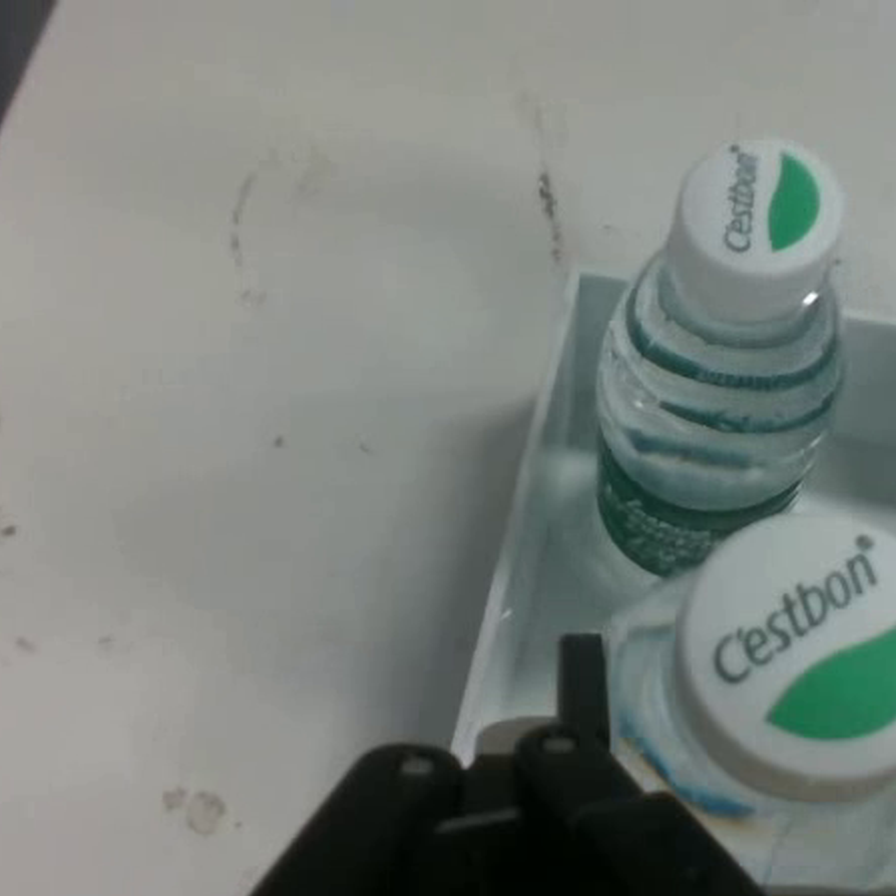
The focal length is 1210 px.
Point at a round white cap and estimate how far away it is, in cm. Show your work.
Pixel: (820, 640)
Edges: (819, 516), (819, 798)
Size in the image = 798 - 516 = 282 px
Real size ≈ 3.5 cm
Depth = focal length × real size / size in the image = 1210 × 3.5 / 282 = 15.0 cm
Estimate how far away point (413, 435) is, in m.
0.430
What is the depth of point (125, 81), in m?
0.493
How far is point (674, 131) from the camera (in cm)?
47.4
